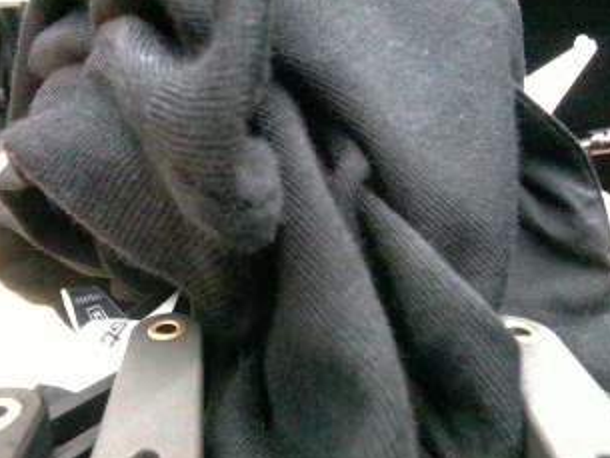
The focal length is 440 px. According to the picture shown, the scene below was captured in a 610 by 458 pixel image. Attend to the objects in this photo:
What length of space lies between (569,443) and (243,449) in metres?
0.043

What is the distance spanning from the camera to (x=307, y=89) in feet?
0.213

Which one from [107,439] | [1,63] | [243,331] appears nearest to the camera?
[107,439]

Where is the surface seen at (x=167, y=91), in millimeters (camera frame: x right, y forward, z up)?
(-18, 56, 18)

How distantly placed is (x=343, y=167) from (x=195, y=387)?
0.039 meters

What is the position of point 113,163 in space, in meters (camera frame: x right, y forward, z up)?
(-0.027, 0.060, 0.009)

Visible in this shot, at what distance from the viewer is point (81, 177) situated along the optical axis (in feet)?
0.197

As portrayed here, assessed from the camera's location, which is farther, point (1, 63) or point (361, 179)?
point (1, 63)

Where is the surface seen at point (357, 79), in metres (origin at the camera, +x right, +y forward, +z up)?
(0.008, 0.066, 0.023)

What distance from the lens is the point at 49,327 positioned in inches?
9.94

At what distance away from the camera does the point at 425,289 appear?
0.062 m

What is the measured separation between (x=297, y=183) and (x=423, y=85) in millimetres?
28

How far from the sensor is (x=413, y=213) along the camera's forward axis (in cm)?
6.6

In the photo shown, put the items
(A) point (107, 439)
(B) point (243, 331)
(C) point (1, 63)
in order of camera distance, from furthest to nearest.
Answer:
(C) point (1, 63)
(B) point (243, 331)
(A) point (107, 439)

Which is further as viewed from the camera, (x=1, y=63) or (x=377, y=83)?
(x=1, y=63)

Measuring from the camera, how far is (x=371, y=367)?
0.057 meters

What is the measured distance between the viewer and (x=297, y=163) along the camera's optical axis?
61mm

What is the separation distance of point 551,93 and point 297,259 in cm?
24.8

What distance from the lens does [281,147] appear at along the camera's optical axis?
61mm

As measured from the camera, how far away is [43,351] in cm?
23.8

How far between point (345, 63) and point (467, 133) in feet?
0.075

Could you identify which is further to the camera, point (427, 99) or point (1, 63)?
point (1, 63)

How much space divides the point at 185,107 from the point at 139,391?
4.0cm
